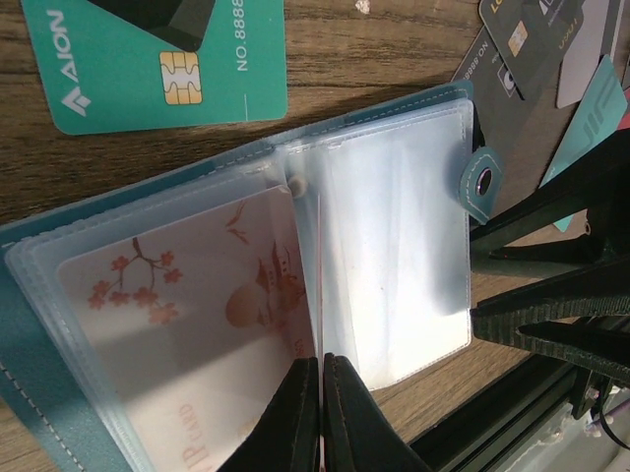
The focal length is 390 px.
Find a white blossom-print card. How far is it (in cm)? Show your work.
Position in the image: (191, 312)
Endpoints: (108, 376), (306, 306)
Size in the image = √((306 - 108)² + (376 - 306)²) = 210 px
Physical size ≈ 5.4 cm
Distance = focal length · physical size / size in the image = 390 · 5.4 / 210 = 10.0 cm
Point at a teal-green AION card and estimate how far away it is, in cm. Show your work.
Position in the image: (125, 64)
Endpoints: (38, 67), (285, 67)
Size in the image = 285 - 38 = 247 px
Physical size ≈ 5.4 cm
Distance = focal length · physical size / size in the image = 390 · 5.4 / 247 = 8.5 cm
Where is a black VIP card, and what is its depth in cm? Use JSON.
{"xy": [533, 31], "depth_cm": 15.7}
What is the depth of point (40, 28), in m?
0.070
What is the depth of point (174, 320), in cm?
9.4
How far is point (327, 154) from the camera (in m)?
0.105
